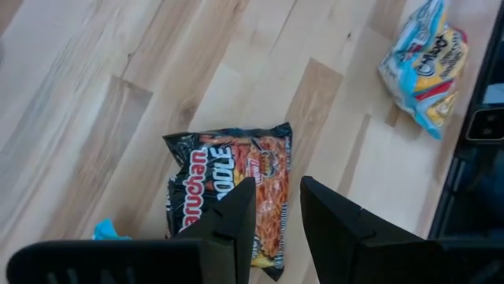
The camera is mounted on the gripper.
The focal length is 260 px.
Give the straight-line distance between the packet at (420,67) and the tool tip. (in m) Close to 0.256 meters.
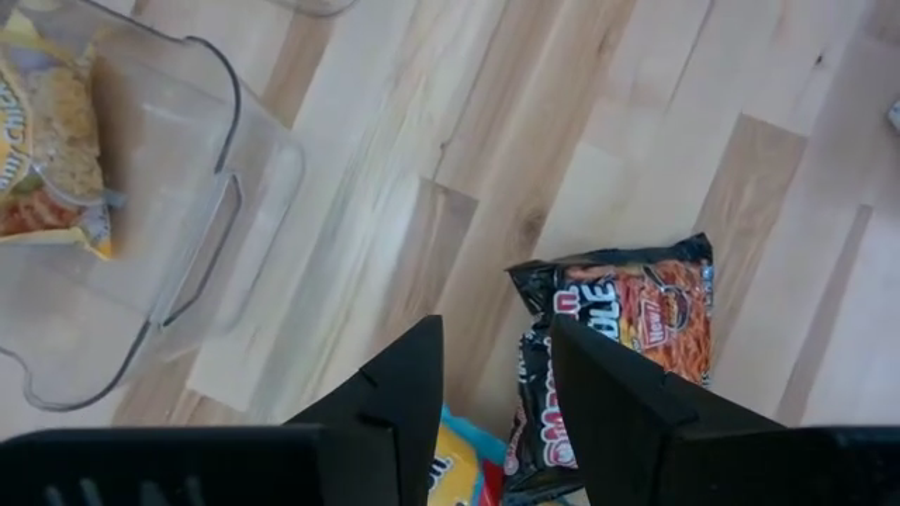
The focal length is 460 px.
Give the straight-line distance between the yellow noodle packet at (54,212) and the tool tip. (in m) Close to 0.283 meters.
